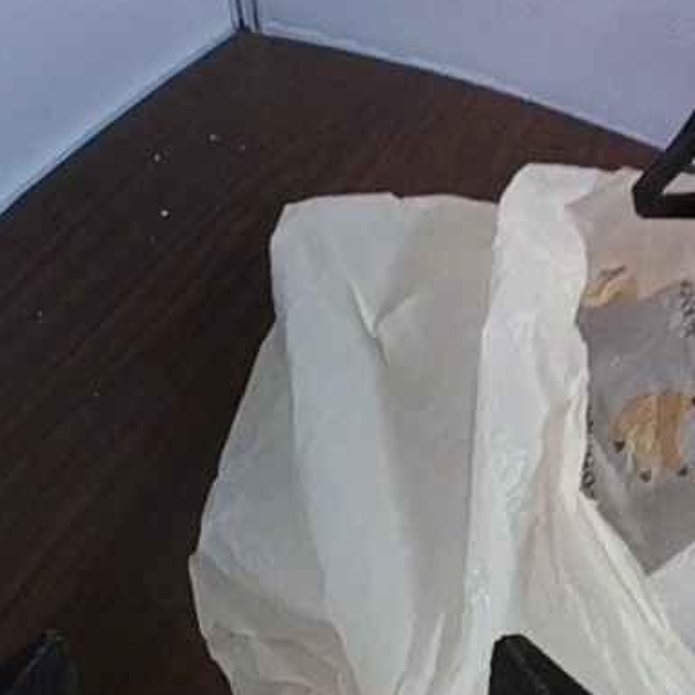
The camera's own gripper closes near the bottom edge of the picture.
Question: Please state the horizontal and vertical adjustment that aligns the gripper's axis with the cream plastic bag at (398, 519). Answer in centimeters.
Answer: right: 3.8 cm and down: 3.9 cm

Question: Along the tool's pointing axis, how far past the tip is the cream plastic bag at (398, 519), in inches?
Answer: 3.5 in

